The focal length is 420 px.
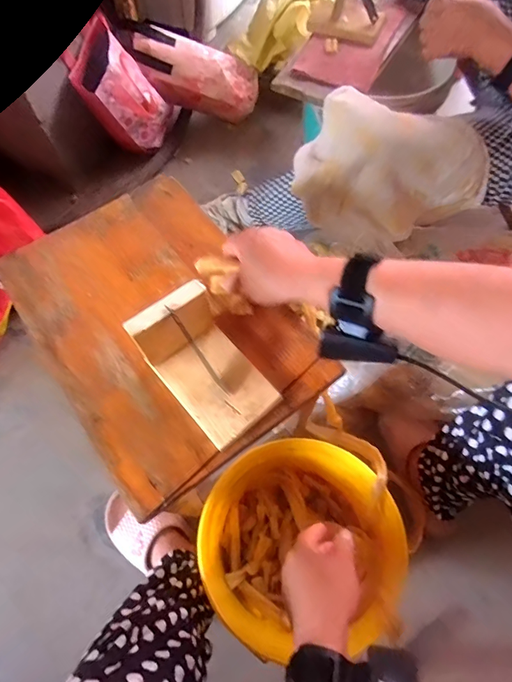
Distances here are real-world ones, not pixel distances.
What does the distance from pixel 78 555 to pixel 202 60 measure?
3.749 ft

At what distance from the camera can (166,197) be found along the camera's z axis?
521 millimetres

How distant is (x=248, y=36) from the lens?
118.3cm

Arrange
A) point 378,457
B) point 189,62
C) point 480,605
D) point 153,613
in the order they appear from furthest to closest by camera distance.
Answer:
point 189,62 > point 480,605 > point 378,457 > point 153,613

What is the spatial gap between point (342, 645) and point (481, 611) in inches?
20.12

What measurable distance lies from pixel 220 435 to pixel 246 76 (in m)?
1.078

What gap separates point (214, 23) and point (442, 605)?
164.8cm

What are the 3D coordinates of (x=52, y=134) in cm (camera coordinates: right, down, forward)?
(-47.2, -48.0, 97.7)

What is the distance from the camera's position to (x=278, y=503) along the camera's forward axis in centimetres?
67.7

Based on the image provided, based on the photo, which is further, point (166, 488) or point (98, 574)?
point (98, 574)

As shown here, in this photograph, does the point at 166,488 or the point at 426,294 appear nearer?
the point at 426,294

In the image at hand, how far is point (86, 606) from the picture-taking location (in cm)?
70.1

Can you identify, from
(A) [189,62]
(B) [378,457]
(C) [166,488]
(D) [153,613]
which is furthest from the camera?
(A) [189,62]

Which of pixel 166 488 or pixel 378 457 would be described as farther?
pixel 378 457

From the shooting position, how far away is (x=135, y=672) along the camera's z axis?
36.1 cm

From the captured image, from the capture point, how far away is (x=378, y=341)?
14.54 inches

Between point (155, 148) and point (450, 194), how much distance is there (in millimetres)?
775

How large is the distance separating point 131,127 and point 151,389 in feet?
2.835

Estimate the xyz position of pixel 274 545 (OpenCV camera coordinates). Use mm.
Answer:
(28, 315, 645)

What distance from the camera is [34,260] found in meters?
0.483

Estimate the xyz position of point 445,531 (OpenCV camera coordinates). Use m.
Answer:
(0.332, 0.334, 0.735)

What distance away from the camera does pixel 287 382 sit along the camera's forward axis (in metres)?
0.412

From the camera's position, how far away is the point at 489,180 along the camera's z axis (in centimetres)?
77.3
